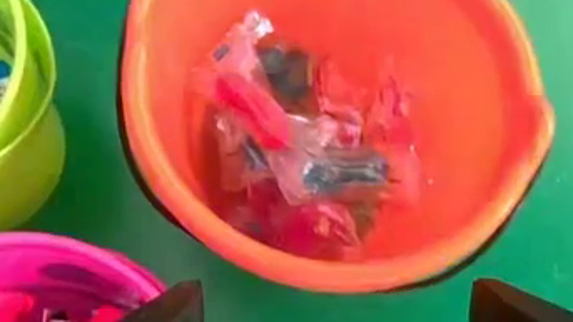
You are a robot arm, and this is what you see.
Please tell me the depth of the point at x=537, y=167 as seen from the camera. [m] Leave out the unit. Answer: 0.208
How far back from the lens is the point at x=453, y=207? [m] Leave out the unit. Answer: 0.229
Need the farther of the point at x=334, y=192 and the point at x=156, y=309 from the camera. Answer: point at x=334, y=192
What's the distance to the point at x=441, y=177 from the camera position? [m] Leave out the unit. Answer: 0.255
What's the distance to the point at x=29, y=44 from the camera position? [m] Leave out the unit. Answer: 0.246
